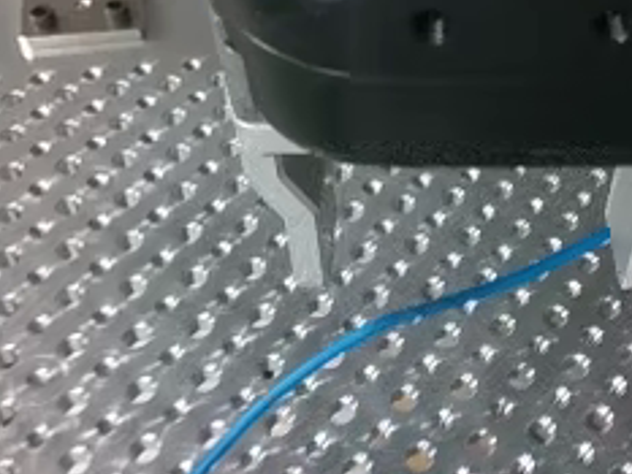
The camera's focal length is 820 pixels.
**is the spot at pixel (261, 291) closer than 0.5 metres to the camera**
Yes.

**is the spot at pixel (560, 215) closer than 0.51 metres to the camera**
Yes.

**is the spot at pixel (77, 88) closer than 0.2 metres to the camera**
No.

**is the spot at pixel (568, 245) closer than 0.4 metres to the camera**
Yes.

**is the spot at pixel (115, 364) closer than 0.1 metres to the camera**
No.

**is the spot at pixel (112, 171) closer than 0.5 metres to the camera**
Yes.

